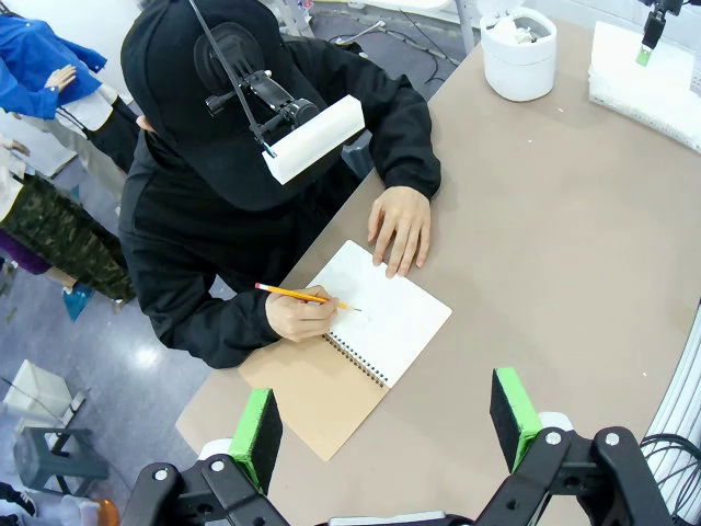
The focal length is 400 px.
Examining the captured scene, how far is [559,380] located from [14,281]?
3.725 metres

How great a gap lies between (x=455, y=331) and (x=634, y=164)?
433 millimetres

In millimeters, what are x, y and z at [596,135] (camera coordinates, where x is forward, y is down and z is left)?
(583, -237, -440)

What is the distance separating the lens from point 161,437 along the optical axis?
5.087 ft

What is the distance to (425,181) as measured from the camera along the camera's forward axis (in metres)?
0.595

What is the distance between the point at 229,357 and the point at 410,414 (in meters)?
0.288

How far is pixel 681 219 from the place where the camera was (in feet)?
1.566

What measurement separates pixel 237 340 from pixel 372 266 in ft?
0.772

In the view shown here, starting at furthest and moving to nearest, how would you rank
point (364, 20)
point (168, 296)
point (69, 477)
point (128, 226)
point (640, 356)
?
point (364, 20) → point (69, 477) → point (168, 296) → point (128, 226) → point (640, 356)

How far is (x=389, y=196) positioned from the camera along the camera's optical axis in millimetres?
587

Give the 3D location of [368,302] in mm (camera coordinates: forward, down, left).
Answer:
(589, 52, -29)

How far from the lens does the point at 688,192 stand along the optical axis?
1.600 ft

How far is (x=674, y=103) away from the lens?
21.64 inches

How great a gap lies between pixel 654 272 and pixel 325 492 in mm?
576

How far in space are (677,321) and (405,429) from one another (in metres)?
0.427

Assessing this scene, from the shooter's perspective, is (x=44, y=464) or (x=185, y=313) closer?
(x=185, y=313)

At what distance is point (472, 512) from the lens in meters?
0.427

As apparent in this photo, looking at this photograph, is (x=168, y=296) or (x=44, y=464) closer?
(x=168, y=296)

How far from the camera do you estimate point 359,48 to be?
5.026 feet

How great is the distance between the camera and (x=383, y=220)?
60.2 cm

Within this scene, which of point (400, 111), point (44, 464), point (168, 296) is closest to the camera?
point (168, 296)

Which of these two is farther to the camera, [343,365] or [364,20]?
[364,20]

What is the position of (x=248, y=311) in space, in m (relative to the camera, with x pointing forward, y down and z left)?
(0.578, 0.065, 0.152)
